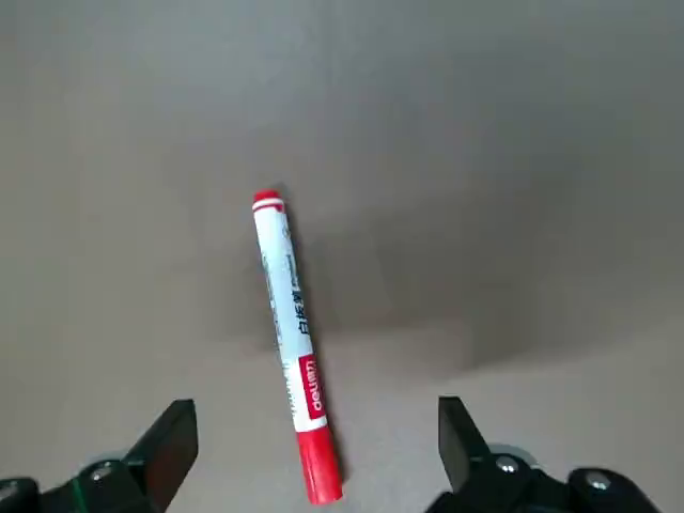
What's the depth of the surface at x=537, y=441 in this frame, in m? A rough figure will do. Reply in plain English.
Roughly 0.17 m.
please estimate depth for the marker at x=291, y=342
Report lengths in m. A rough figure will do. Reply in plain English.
About 0.19 m.
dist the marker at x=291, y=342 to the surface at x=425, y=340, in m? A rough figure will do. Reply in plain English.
That's roughly 0.06 m.
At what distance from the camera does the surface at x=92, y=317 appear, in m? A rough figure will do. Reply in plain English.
Around 0.23 m.
